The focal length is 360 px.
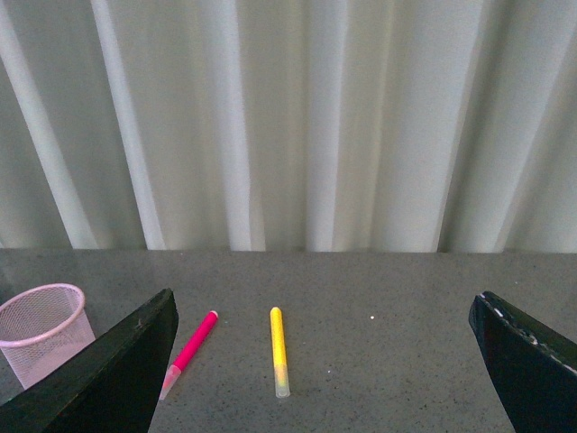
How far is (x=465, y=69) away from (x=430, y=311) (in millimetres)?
335

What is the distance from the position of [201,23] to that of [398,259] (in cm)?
47.7

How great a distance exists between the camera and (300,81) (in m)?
0.543

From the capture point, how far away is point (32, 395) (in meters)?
0.062

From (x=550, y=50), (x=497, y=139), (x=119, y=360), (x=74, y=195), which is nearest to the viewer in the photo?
(x=119, y=360)

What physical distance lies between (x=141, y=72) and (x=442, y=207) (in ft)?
1.668

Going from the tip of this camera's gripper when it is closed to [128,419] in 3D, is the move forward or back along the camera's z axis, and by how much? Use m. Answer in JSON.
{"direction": "back", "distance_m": 0.023}

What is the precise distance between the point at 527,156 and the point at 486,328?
557mm

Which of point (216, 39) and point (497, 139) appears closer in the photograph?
point (216, 39)

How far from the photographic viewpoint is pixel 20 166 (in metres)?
0.618

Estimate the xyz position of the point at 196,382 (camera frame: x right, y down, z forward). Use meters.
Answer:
(-0.106, 0.184, 0.408)

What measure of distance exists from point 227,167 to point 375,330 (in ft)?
1.086

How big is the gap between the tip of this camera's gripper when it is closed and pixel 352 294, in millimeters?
456

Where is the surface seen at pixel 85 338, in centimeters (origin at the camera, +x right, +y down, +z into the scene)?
(-22.9, 13.3, 40.1)

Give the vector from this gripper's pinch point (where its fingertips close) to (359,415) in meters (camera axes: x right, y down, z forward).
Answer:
(0.065, 0.179, 0.270)

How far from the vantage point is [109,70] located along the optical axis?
48.6cm

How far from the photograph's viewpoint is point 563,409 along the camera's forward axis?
7.0 centimetres

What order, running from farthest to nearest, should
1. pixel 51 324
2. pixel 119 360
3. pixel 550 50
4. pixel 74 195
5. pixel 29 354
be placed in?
pixel 74 195, pixel 550 50, pixel 51 324, pixel 29 354, pixel 119 360

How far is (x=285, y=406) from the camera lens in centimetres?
38.0

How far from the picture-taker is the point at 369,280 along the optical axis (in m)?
0.570

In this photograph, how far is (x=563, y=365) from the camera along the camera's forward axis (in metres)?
0.069

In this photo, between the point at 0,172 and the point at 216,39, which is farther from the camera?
the point at 0,172

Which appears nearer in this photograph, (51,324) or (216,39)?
(51,324)

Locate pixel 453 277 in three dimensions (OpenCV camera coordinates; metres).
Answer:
(0.263, 0.091, 0.572)

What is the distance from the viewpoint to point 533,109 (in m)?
0.505

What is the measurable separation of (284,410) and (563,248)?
22.43 inches

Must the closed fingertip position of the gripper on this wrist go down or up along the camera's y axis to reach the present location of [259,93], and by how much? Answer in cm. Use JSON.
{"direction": "up", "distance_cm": 20.9}
